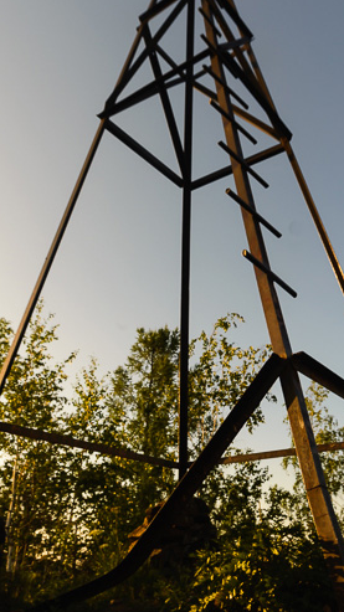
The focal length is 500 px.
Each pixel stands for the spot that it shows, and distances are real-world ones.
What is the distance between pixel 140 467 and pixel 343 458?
8444 millimetres

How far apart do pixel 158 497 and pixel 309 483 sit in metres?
7.49

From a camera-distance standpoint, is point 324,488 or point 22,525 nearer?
point 324,488

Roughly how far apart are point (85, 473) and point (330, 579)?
11408mm

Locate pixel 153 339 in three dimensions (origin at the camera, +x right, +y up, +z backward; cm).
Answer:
(-88, -178, -2555)

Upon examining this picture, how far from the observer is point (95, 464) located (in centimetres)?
1482

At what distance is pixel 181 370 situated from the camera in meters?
7.70

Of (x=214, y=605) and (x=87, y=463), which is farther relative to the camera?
(x=87, y=463)

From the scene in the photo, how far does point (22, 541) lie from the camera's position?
46.0ft

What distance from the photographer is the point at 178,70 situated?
26.0 ft

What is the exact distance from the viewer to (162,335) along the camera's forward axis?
25.7 metres

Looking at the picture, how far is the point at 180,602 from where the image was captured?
15.0 feet

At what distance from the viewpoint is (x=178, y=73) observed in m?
7.99

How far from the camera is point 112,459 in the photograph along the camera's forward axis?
14.6m

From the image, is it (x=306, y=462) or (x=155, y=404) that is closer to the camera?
(x=306, y=462)

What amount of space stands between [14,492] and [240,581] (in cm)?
1130

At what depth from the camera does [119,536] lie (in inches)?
370

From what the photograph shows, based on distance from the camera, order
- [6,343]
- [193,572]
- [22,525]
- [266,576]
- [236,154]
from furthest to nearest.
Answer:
[6,343] → [22,525] → [236,154] → [193,572] → [266,576]

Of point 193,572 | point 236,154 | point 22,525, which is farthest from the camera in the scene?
point 22,525

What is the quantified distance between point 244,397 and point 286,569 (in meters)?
1.52

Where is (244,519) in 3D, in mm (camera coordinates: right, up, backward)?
(1348, -3971, -9026)

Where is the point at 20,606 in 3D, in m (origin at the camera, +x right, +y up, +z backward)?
(-1.70, -3.42, -5.69)

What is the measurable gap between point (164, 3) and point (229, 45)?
139cm
